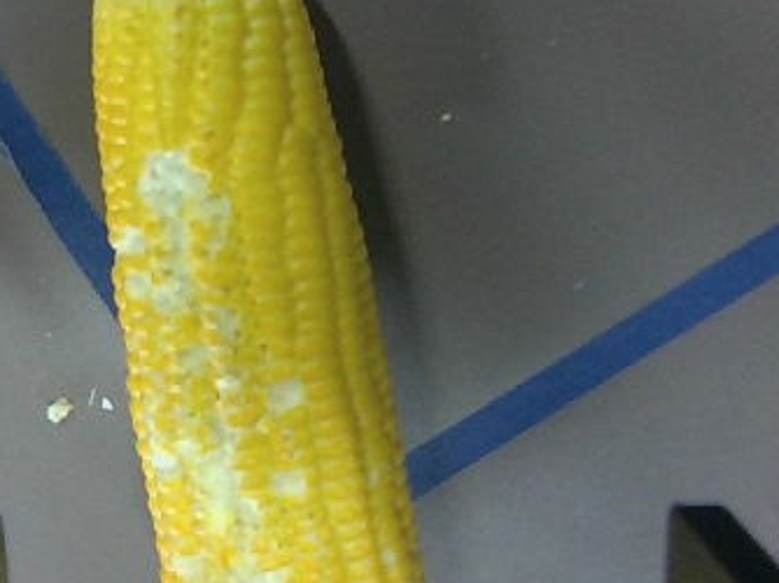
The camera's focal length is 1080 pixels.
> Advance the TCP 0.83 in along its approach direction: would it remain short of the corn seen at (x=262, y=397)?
Yes
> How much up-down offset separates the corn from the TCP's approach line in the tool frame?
Up 0.3 in
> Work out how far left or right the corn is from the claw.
Left 0.4 in
